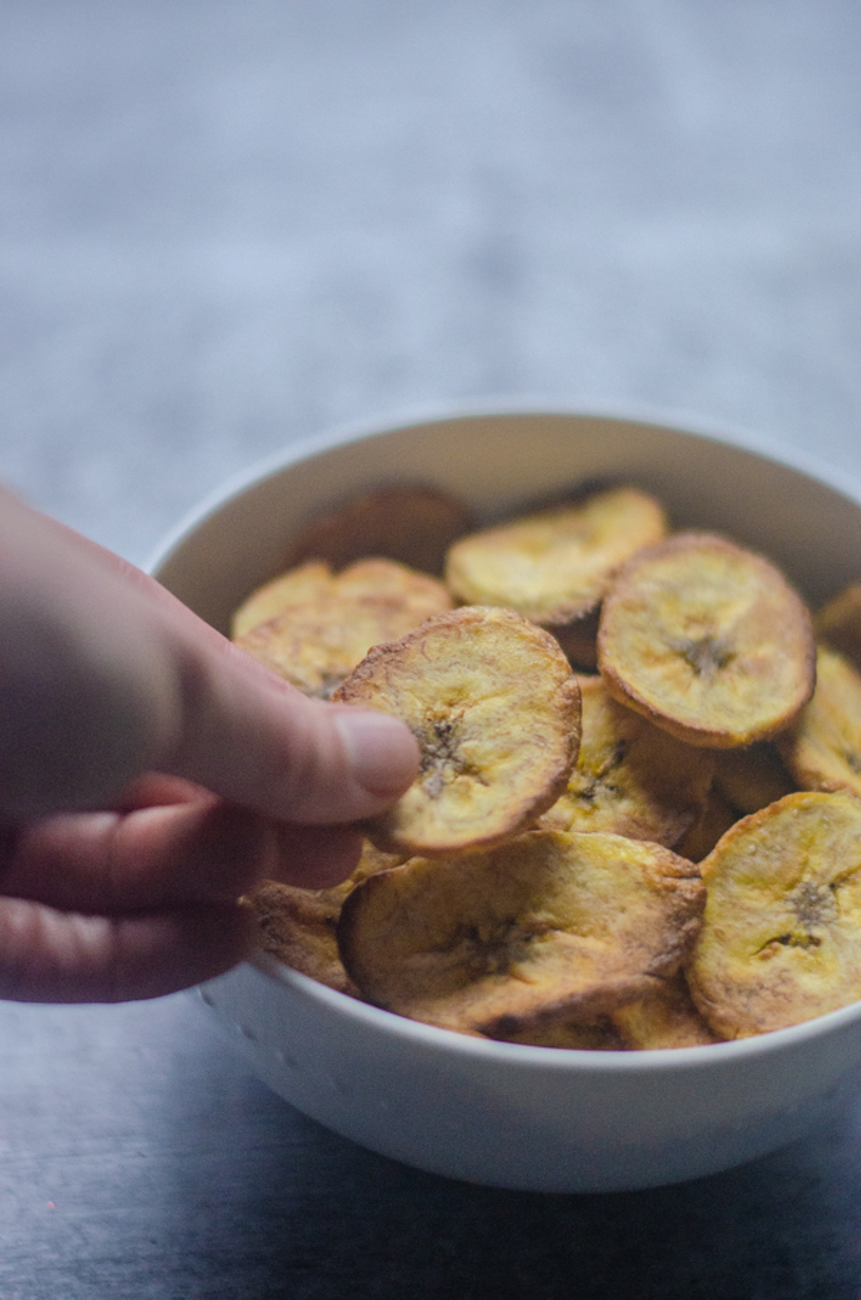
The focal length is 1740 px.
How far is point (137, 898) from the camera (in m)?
0.247
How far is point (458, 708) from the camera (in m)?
0.252
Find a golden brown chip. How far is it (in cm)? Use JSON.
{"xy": [523, 931], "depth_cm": 24.0}
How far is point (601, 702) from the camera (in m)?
0.279
